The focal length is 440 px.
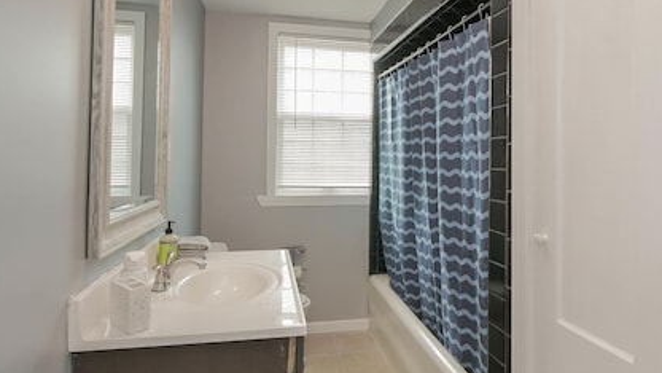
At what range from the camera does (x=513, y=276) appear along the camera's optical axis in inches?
56.6

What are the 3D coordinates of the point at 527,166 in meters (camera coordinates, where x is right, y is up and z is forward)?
(0.63, 0.06, 1.35)

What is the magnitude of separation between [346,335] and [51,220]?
2.71 meters

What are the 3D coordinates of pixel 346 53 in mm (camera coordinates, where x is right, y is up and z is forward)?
(128, 1066, 3416)

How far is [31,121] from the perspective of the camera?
898 millimetres

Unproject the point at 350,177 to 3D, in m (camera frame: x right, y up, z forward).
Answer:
(0.17, 0.08, 3.48)

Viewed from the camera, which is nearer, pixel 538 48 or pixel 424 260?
pixel 538 48

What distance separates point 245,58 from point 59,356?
100 inches

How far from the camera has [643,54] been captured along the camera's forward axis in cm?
90

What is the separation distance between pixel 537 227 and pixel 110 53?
136cm

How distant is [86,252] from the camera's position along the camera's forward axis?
1.23 metres

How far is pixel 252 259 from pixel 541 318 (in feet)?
4.11

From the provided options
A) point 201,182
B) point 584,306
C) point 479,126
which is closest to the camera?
point 584,306

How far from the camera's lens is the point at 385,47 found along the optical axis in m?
3.00

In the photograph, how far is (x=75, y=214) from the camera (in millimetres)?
1148

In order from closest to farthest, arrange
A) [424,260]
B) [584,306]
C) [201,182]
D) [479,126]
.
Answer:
[584,306] → [479,126] → [424,260] → [201,182]

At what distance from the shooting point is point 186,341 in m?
1.19

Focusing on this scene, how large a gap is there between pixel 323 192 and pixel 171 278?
1.79m

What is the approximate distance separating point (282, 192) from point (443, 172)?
150 centimetres

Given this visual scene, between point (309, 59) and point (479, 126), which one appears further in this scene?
point (309, 59)

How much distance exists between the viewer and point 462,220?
203cm

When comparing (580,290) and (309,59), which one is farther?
(309,59)

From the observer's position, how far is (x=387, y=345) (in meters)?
2.99
